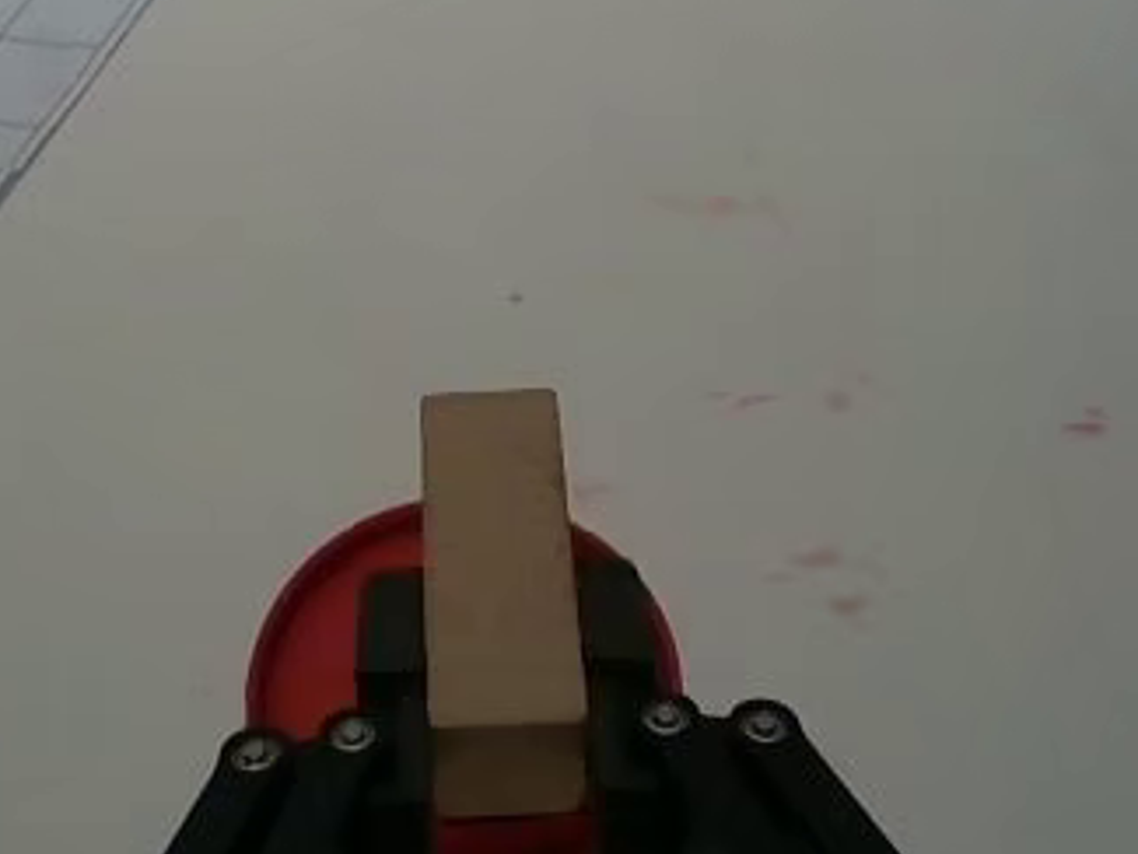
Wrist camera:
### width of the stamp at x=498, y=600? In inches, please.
Approx. 0.7 inches

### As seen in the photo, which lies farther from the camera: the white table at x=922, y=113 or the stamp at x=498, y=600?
The white table

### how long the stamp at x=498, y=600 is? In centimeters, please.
Approx. 5.0 centimeters

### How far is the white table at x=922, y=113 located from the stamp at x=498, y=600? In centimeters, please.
Approx. 18.9 centimeters

